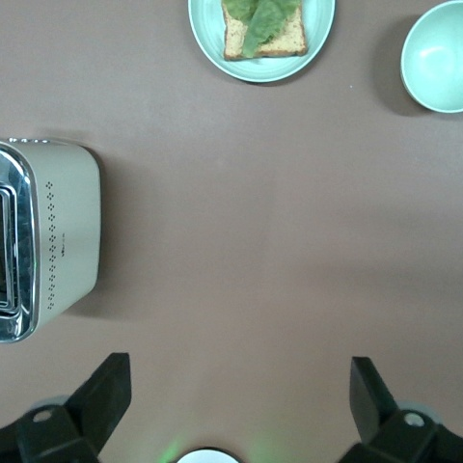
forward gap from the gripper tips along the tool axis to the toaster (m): 0.26
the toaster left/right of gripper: left
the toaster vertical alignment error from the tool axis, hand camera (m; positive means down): -0.09
